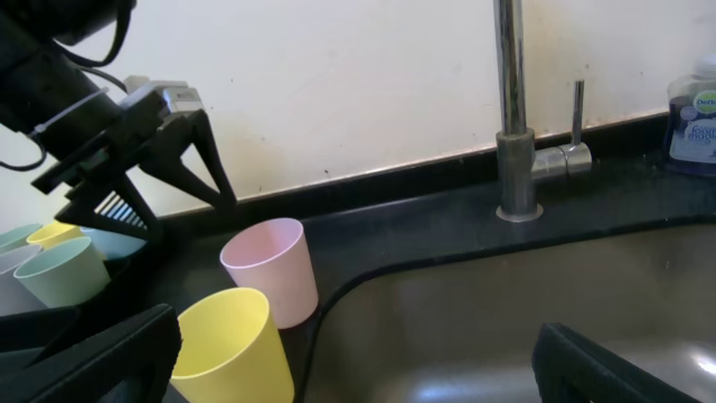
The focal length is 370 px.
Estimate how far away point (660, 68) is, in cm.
42.6
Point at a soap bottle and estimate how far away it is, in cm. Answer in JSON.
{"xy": [691, 118], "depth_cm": 37.5}
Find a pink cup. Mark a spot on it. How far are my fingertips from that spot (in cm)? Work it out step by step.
Where the fingertips would meet: at (357, 335), depth: about 9.7 cm
Pink cup: at (272, 270), depth: about 29.8 cm
Ahead = object depth - fingertip depth = 29.8 - 9.7 = 20.1 cm
Right of the fingertips: about -6.8 cm
Down from the fingertips: about 1.8 cm
Distance = sqrt(ahead^2 + right^2 + down^2) = sqrt(20.1^2 + (-6.8)^2 + 1.8^2) = 21.3 cm
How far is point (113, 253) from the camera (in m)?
0.466
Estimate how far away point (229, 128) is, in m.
0.479
